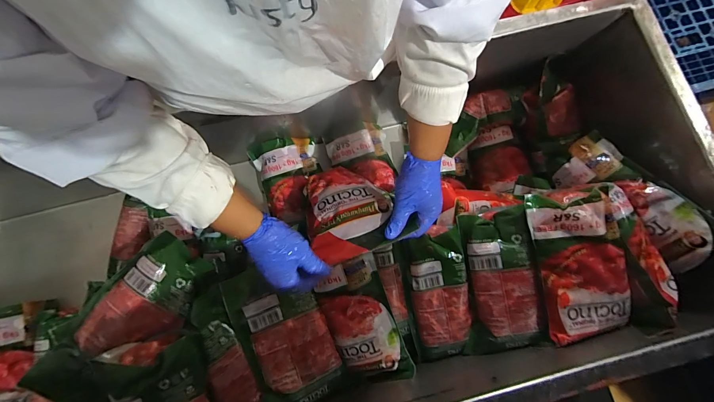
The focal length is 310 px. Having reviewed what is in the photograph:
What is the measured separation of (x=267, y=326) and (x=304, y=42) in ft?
1.285

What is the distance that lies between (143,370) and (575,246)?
607mm

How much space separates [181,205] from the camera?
0.316 meters

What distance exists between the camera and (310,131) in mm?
632

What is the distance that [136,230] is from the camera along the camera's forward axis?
573 mm

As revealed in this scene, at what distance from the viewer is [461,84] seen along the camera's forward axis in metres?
0.336

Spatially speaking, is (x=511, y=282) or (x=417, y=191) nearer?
(x=417, y=191)

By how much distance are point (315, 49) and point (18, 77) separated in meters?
0.195

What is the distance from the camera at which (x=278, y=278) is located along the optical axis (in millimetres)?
392

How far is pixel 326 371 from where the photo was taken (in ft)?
1.533

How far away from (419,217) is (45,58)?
392 mm

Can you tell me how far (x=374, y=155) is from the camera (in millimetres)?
615

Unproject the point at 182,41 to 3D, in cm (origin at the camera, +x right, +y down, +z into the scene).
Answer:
(-10.9, -9.9, 19.2)

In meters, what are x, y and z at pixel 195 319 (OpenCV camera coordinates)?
(-0.236, 0.172, 0.451)

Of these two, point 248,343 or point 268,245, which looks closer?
point 268,245

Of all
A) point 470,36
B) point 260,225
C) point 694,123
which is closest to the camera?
point 470,36

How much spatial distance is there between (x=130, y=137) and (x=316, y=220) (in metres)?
0.265

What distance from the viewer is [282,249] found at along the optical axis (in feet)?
1.239

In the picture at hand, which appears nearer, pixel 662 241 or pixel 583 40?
pixel 662 241

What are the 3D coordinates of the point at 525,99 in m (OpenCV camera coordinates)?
(0.322, -0.193, 0.590)

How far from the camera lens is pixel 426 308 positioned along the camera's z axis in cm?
49.4

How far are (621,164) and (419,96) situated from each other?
0.385 m

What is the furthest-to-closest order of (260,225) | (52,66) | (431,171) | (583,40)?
(583,40), (431,171), (260,225), (52,66)
